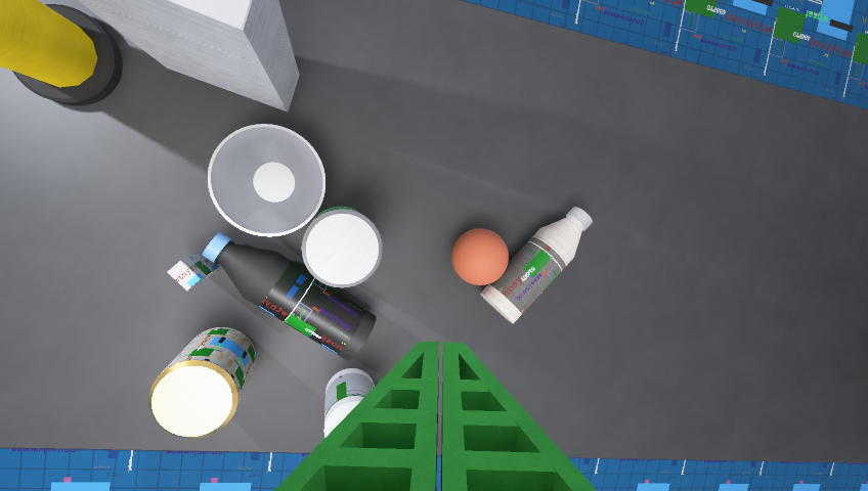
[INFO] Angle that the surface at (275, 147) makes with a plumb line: 41 degrees
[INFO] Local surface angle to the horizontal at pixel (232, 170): 52 degrees
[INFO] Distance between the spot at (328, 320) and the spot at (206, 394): 12.8 centimetres
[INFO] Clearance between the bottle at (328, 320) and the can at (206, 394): 4.3 centimetres
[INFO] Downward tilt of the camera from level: 76 degrees
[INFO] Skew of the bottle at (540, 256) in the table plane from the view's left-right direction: 45 degrees
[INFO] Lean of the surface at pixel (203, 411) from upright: 90 degrees
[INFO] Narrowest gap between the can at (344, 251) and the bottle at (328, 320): 1.2 centimetres
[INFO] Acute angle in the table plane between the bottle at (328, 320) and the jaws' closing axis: 36 degrees
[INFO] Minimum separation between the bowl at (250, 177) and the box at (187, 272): 5.2 centimetres
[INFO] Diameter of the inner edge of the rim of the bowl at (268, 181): 10.6 centimetres
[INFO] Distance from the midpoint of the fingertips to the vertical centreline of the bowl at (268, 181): 9.9 centimetres
